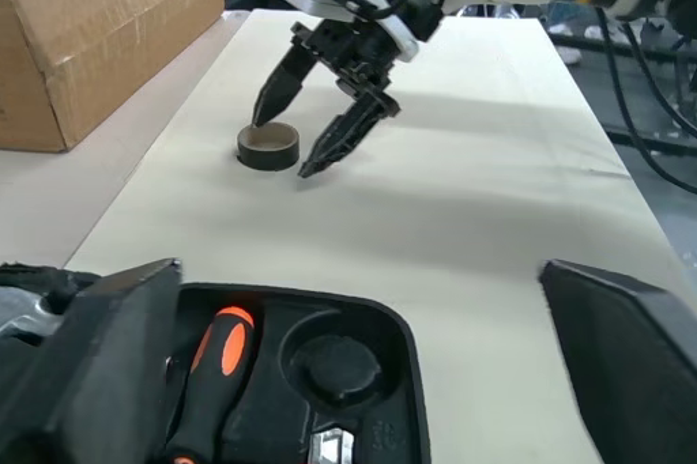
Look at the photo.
how far is it the orange-and-black screwdriver @ (x=219, y=362) to the small grey tape roll @ (x=268, y=146)

22.7cm

Does the small grey tape roll fit in 6.1cm of space side to side? Write 1 for yes and 0 for no.

1

